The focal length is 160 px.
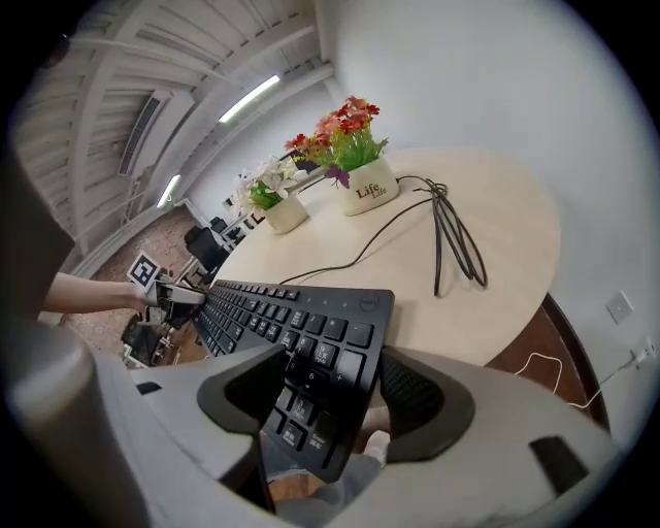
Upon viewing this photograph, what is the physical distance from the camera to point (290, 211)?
15.87 inches

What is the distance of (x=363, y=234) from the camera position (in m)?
0.231

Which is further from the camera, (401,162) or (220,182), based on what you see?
(220,182)

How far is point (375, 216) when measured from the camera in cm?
25.5

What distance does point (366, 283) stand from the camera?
161 mm

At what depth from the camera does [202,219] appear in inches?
187.45

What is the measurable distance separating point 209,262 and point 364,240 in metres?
3.011

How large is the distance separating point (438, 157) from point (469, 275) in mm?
446

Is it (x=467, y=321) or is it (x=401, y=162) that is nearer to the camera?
(x=467, y=321)

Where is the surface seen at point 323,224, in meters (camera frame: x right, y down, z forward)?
(-0.017, -0.091, 0.336)

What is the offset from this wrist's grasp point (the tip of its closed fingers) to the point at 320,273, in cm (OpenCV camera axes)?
(-0.8, -4.2, 10.7)

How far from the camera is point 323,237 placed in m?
0.285

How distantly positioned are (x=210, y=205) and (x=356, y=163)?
6.437 meters

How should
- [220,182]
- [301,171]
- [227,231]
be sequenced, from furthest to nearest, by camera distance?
[220,182], [227,231], [301,171]

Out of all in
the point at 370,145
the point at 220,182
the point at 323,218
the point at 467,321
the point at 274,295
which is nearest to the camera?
the point at 467,321

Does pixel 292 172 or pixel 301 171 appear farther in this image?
pixel 301 171

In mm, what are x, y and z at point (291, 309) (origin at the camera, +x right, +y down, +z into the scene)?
(-43, 48, 163)

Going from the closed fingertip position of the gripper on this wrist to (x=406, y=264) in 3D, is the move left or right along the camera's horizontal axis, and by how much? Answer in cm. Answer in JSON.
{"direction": "right", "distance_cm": 8.4}

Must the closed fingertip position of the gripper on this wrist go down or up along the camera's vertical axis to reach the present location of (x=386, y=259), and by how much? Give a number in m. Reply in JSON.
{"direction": "up", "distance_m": 0.060}

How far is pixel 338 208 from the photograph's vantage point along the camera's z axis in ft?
1.201

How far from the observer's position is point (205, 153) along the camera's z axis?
9.621 feet

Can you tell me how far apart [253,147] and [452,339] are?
5404 mm

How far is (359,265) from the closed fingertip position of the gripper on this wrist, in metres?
0.103

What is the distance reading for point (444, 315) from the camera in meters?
0.100

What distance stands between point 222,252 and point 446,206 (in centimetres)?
294.9

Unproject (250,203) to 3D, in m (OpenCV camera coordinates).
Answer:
(-0.205, -0.157, 0.353)

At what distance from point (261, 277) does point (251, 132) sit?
520.5 centimetres
